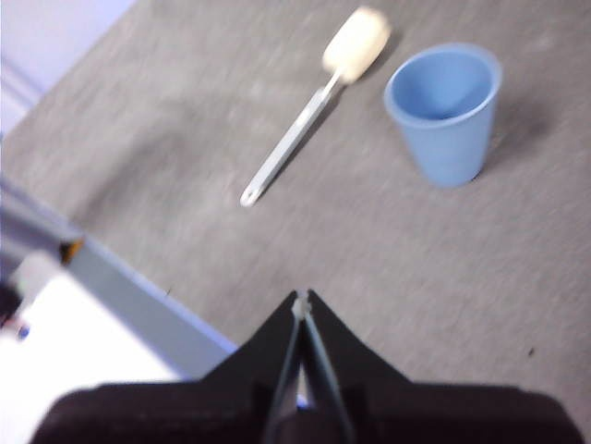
Suppose the cup gets towed away from the handle. Which side of the cup is at the front, right or left?

Right

Seen from behind a backlit sign showing this photo, does the cup appear to the right or left of the handle?

Left

